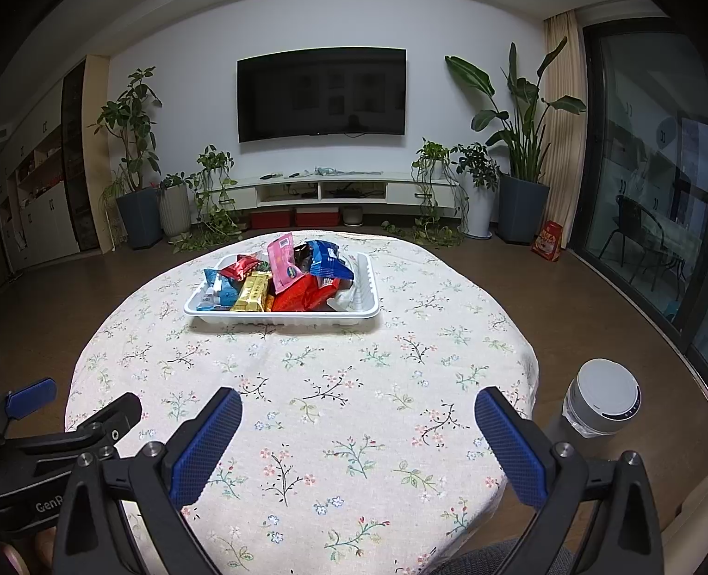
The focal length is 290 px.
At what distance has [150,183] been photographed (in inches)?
70.46

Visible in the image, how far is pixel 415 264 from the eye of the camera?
1.612 feet

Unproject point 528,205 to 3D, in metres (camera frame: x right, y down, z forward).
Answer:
(1.276, -0.628, 1.746)

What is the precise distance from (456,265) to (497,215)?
83.2 cm

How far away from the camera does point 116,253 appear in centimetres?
189.8

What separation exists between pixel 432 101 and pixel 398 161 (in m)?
0.547

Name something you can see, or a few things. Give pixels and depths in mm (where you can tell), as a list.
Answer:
- TV cabinet (328, 188): 1946 mm
- white plastic tray (283, 317): 330 mm
- pink pouch (283, 261): 401 mm
- gold bar (251, 291): 376 mm
- glass door (656, 194)

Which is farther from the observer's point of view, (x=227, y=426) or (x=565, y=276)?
(x=565, y=276)

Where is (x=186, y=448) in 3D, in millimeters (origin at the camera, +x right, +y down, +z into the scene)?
(-48, 45, 61)

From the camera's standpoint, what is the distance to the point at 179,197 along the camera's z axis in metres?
1.771

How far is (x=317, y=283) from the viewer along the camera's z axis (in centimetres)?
38.8

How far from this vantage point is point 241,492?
167 mm

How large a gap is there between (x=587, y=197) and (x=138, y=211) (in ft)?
11.931

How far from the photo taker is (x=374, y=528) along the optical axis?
14.4 cm

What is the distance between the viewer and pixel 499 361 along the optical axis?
0.924 feet

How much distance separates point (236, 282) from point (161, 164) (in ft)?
7.275

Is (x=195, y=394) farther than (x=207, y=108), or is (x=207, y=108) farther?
(x=207, y=108)

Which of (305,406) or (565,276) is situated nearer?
(305,406)
